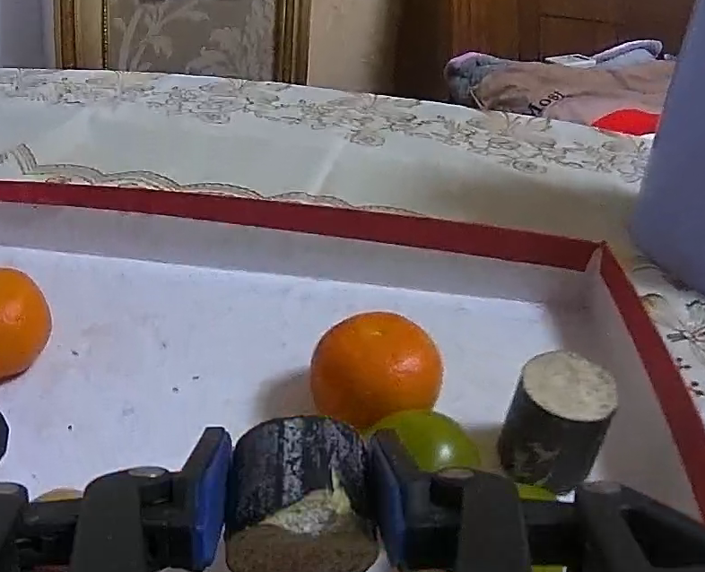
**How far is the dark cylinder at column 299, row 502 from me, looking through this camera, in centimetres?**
around 12 cm

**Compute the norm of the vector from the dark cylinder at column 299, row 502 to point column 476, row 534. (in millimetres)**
around 45 mm

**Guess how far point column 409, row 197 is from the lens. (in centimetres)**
around 40 cm

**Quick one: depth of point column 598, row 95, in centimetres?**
around 105 cm

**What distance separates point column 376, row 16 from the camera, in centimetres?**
around 117 cm

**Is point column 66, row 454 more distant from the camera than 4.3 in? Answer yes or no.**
yes

